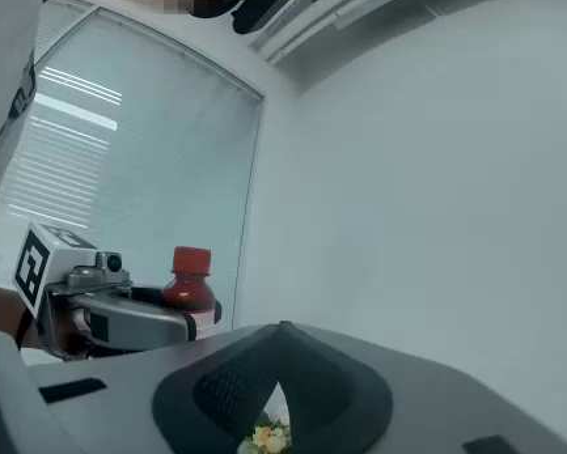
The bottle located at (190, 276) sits one hundred forty-nine millimetres from the camera.
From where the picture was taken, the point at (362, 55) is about eight hundred fifty-six millimetres away.
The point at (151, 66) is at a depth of six hundred fifty-six millimetres.
